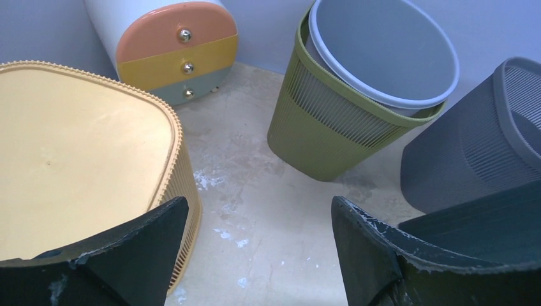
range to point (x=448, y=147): 543 mm
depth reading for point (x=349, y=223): 114 mm
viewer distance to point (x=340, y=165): 545 mm
